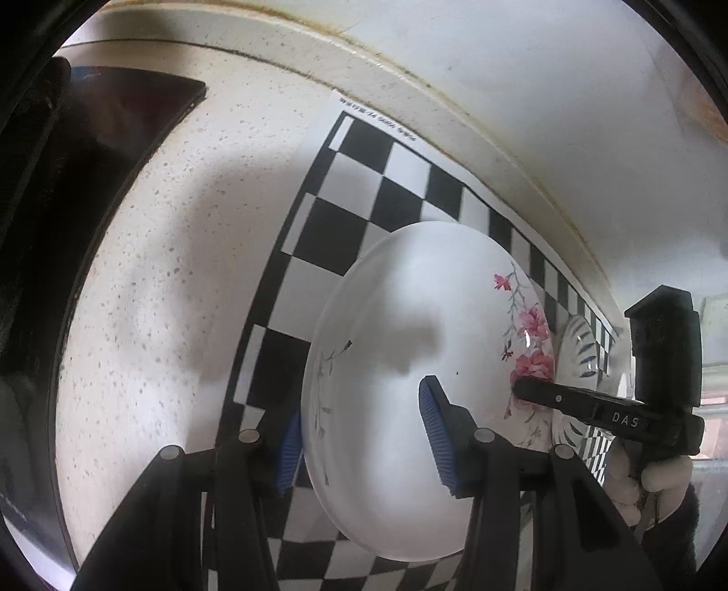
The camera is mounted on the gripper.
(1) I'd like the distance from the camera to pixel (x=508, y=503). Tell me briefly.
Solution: Somewhere near 4.6 cm.
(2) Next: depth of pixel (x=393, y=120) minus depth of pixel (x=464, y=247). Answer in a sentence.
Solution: Pixel (x=393, y=120) sits 6.5 cm further back.
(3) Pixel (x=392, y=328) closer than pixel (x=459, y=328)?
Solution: yes
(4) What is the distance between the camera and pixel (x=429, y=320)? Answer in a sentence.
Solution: Its depth is about 15.6 cm.
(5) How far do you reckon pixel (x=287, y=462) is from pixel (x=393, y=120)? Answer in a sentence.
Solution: I'd say 26.6 cm.
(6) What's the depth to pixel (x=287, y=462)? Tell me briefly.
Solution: 7.3 cm.
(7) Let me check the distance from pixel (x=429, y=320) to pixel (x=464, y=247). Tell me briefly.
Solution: Estimated: 4.7 cm.
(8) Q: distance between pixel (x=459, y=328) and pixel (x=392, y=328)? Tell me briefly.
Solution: 5.0 cm or so.
